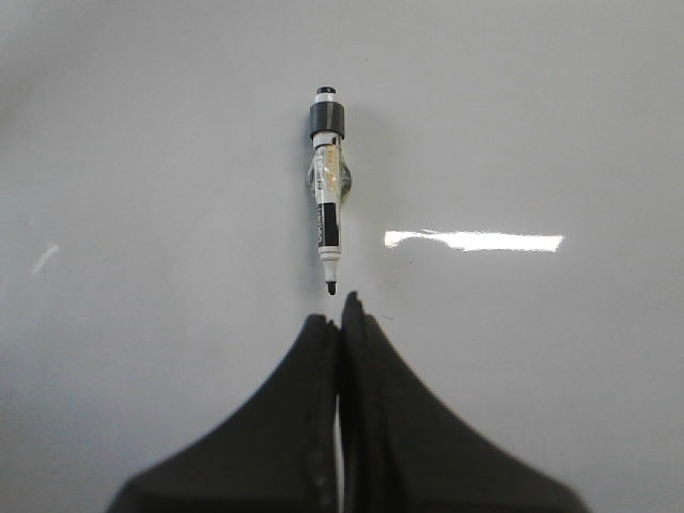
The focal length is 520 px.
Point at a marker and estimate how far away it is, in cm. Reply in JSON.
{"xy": [328, 173], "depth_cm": 33.9}
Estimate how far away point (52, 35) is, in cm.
38.5
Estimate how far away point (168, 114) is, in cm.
37.5
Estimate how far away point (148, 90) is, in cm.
37.8
